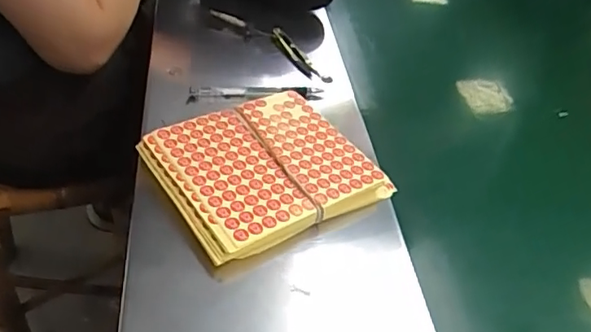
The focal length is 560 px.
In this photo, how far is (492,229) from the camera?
75.82 inches

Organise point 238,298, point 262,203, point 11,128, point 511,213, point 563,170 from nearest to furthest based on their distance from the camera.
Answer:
point 238,298
point 262,203
point 11,128
point 563,170
point 511,213

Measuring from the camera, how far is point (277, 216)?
47.9 centimetres

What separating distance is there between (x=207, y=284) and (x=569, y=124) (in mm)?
1509

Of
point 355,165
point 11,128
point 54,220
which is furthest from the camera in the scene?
point 54,220

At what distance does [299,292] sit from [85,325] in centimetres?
93.2

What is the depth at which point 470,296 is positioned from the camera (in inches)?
82.08

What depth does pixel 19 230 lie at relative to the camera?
1290 mm

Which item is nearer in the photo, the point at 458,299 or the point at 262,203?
the point at 262,203

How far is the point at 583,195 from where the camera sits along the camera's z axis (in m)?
1.736

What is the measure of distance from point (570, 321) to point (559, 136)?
606 mm

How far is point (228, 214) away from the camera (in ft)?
1.549

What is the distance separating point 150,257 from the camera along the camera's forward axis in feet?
1.509

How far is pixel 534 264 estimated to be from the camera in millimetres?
1862

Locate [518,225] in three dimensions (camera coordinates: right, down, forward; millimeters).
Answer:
(734, 196, 1868)

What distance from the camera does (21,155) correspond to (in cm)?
71.1

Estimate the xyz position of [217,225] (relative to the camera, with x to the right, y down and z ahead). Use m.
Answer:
(-0.065, 0.050, 0.465)

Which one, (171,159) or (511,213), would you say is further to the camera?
(511,213)

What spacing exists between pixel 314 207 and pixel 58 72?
1.145ft

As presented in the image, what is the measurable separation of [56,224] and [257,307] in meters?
1.015

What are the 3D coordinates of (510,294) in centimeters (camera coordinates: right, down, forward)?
(73.2, 43.6, 193.9)

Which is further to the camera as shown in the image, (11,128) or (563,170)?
(563,170)

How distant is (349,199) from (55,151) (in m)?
0.404
